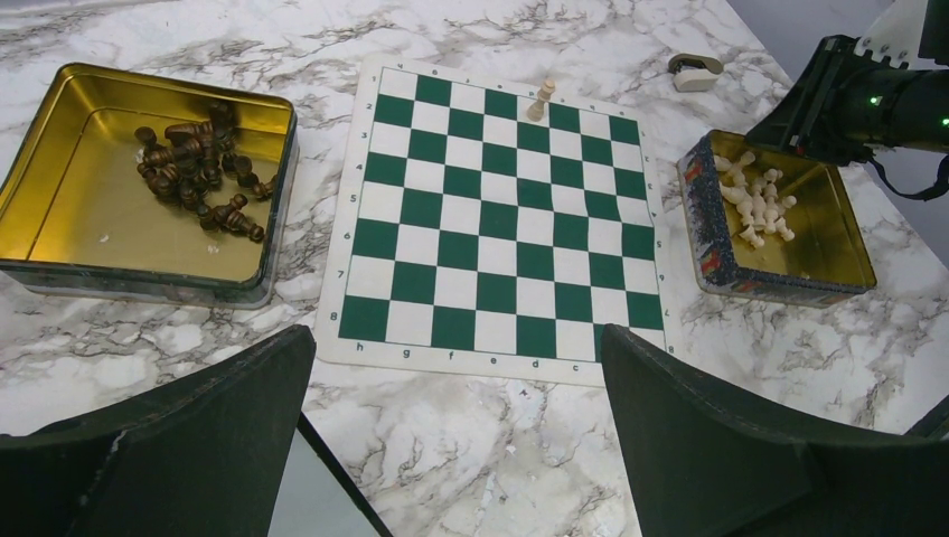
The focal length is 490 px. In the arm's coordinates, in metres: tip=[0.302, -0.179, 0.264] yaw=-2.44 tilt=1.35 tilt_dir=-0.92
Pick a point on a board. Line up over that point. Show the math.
Board: pixel (499, 252)
Going straight down, the gripper lands at: (390, 445)
Offset right in the image ≈ 0.087 m
Offset up in the image ≈ 0.173 m
Image right, in the arm's axes = (cos(yaw), sin(yaw)) = (cos(-2.44), sin(-2.44)) = (-0.764, -0.645)
Image up, in the arm's axes = (-sin(yaw), cos(yaw)) = (0.645, -0.764)
Move = offset right * image right + offset up * image up = 0.087 * (-0.764, -0.645) + 0.173 * (0.645, -0.764) = (0.045, -0.188) m
New position = tip + move = (0.302, -0.179) + (0.045, -0.188) = (0.347, -0.367) m
Distance to move = sqrt(0.045^2 + (-0.188)^2) = 0.193 m
Lined up to begin with (within 0.02 m)? 0.193 >= 0.02, so no
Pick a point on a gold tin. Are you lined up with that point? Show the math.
Gold tin: pixel (93, 241)
Going straight down, the gripper lands at: (390, 445)
Offset right in the image ≈ -0.237 m
Offset up in the image ≈ 0.140 m
Image right, in the arm's axes = (cos(yaw), sin(yaw)) = (cos(-2.44), sin(-2.44)) = (-0.764, -0.645)
Image up, in the arm's axes = (-sin(yaw), cos(yaw)) = (0.645, -0.764)
Move = offset right * image right + offset up * image up = -0.237 * (-0.764, -0.645) + 0.140 * (0.645, -0.764) = (0.271, 0.046) m
New position = tip + move = (0.302, -0.179) + (0.271, 0.046) = (0.573, -0.133) m
Distance to move = sqrt(0.271^2 + 0.046^2) = 0.275 m
Lined up (within 0.02 m)? 0.275 >= 0.02, so no
